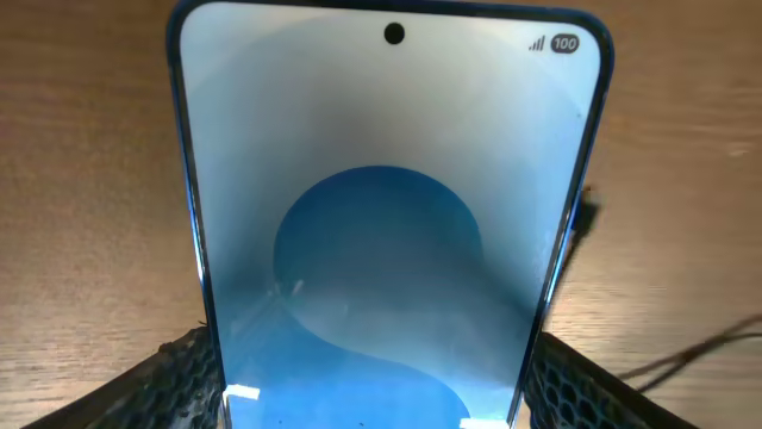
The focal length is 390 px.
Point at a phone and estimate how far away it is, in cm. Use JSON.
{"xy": [387, 119], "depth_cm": 6.9}
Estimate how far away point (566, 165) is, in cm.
7.2
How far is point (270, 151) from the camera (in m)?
0.072
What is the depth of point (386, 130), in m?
0.070
